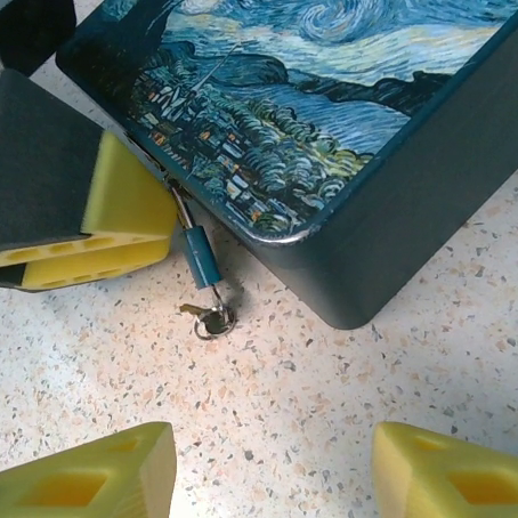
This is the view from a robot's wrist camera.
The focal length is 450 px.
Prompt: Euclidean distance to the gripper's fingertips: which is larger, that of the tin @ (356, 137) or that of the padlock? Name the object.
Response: The padlock

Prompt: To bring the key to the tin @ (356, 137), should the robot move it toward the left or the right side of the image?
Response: Right

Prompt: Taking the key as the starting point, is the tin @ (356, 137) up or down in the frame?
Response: Up

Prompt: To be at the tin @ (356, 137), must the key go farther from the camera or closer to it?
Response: Closer

